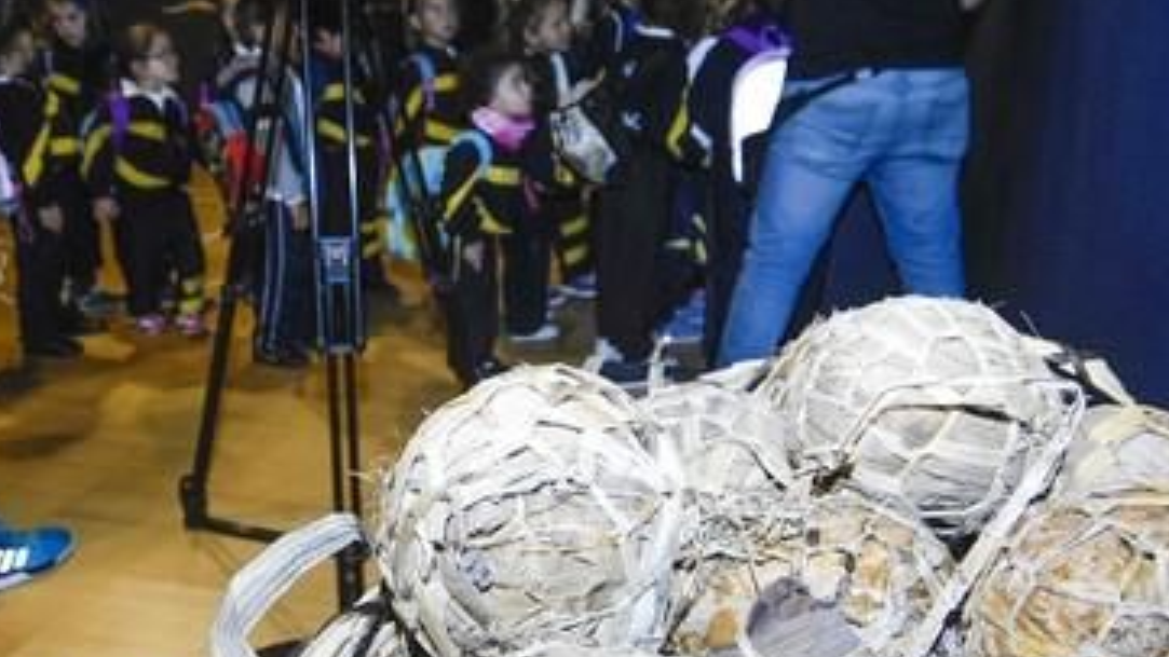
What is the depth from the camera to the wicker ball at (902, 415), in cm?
83.7
